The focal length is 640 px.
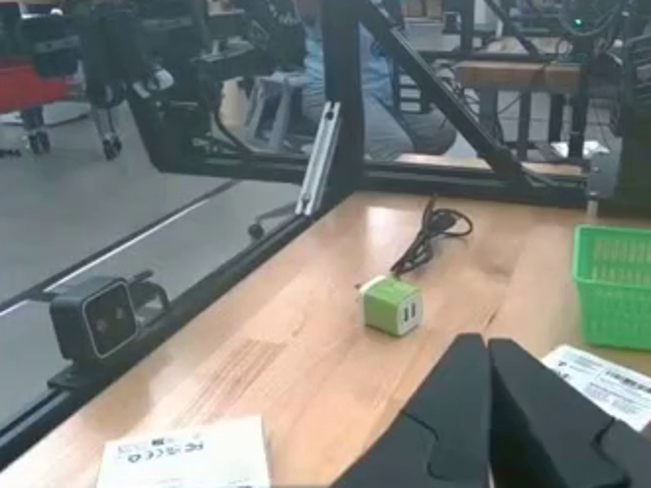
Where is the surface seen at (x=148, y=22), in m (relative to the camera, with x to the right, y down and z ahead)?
(-0.215, -0.275, 0.853)

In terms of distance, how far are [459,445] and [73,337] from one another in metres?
0.417

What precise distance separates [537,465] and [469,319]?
42.9 cm

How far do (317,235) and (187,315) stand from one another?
0.197 metres

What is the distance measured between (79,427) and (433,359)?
224mm

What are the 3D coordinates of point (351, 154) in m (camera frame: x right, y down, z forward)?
(0.034, -0.111, 0.805)

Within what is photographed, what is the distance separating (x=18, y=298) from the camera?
2197 millimetres

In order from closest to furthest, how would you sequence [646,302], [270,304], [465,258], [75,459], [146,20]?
[75,459] → [646,302] → [270,304] → [465,258] → [146,20]

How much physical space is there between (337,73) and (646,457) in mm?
744

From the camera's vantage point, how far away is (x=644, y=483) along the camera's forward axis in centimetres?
5.7

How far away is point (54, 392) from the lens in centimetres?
43.8

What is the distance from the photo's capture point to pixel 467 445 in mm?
67

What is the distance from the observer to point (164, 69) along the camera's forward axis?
867 mm

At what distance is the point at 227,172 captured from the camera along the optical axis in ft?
2.930

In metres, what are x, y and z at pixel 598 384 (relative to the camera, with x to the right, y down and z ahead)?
(0.168, 0.087, 0.369)

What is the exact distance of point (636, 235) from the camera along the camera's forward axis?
485 mm

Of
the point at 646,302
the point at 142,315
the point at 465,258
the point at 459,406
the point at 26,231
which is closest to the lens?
the point at 459,406

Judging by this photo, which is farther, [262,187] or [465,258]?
[262,187]

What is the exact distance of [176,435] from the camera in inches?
13.95

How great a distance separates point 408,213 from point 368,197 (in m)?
0.077

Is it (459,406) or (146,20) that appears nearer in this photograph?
(459,406)

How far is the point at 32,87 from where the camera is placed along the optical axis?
137.67 inches

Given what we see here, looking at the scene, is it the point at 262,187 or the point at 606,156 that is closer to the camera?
the point at 606,156
